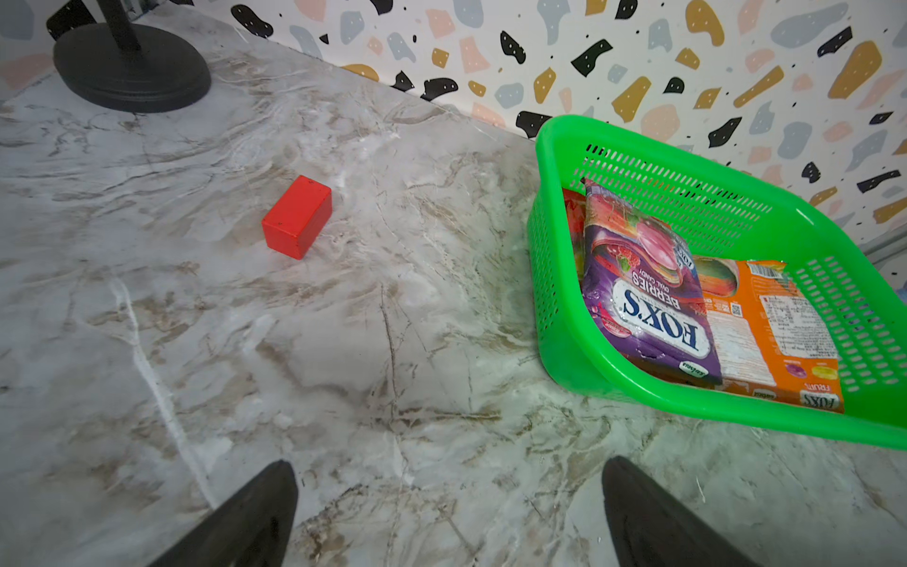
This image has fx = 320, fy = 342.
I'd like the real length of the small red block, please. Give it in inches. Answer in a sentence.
At its longest, the small red block measures roughly 2.4 inches.
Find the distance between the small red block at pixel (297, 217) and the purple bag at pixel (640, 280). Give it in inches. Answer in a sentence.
The purple bag at pixel (640, 280) lies at a distance from the small red block at pixel (297, 217) of about 10.5 inches.
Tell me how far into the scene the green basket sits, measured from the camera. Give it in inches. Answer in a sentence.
The green basket lies at roughly 14.3 inches from the camera.
